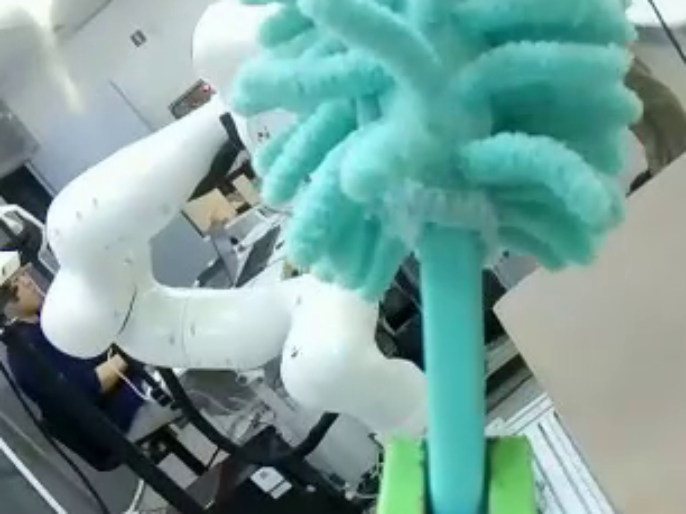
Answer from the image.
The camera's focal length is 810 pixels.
I need to know which is nearer the camera, the spot at pixel (314, 470) or the spot at pixel (97, 180).

The nearer one is the spot at pixel (97, 180).

How far would I have to move to get from the spot at pixel (314, 470) to the spot at pixel (93, 28) in a straight line (metres)?

Estimated: 4.30 metres.

does the spot at pixel (258, 445) exceed 2 metres in distance from the camera

yes

how far is the spot at pixel (682, 283) from the spot at pixel (75, 66) in real life
(Unit: metres)

It's about 5.58 metres.

So how far away from us is the spot at pixel (146, 61) in this picture (metres)?

It's about 5.78 metres away.

what depth is the spot at pixel (93, 28) at
(Unit: metres)

I'd estimate 5.72 metres.

Is the spot at pixel (682, 283) or the spot at pixel (75, 66) the nearer one?

Pretty sure it's the spot at pixel (682, 283).

Tell me the distance between the spot at pixel (97, 180) and the spot at pixel (258, 445). (Unit: metres)

Roughly 1.78 metres.

